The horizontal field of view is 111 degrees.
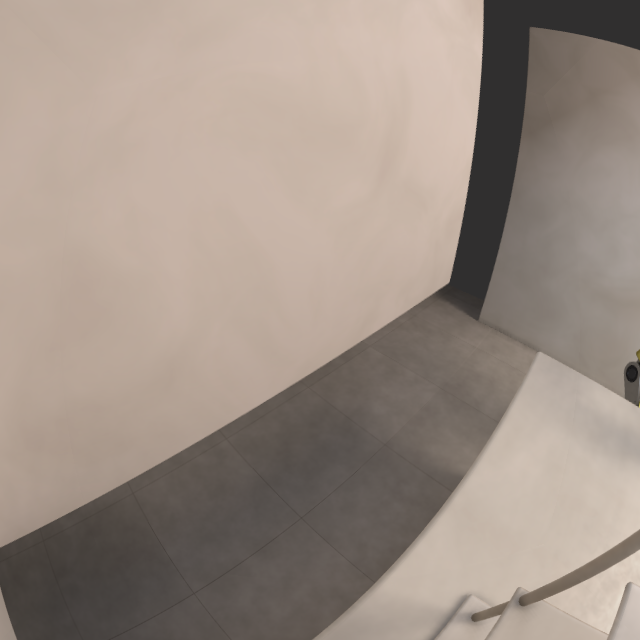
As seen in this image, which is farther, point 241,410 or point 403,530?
point 403,530

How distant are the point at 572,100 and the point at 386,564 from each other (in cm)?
285.4

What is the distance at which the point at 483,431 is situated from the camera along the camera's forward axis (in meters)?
1.705

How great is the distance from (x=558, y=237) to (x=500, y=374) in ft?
3.558

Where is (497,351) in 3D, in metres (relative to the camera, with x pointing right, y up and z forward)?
(1.385, -0.246, 2.326)

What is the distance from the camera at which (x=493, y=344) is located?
2.399 meters

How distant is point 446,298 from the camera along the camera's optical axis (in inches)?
117.38

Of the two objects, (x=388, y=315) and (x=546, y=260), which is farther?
(x=546, y=260)

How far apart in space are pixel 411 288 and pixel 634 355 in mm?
2062

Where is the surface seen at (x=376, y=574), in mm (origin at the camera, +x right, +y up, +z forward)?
(234, -1056, 1079)

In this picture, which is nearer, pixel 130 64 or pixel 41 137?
pixel 41 137

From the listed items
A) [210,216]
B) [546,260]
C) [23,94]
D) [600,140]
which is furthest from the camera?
[546,260]

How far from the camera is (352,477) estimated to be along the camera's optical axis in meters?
1.495

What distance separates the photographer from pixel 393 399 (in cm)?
193.6

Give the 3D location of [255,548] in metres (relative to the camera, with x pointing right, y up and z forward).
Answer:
(-0.277, -0.980, 1.169)

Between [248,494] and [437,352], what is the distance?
63.82 inches

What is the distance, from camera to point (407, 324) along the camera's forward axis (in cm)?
260.6

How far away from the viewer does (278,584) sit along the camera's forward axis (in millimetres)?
1037

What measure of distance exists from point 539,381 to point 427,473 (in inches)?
32.05

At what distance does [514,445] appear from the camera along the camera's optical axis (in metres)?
0.753

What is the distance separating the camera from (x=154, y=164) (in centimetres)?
43.2

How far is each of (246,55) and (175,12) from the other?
0.153m

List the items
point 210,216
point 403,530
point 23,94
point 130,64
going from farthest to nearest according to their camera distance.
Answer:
1. point 403,530
2. point 210,216
3. point 130,64
4. point 23,94
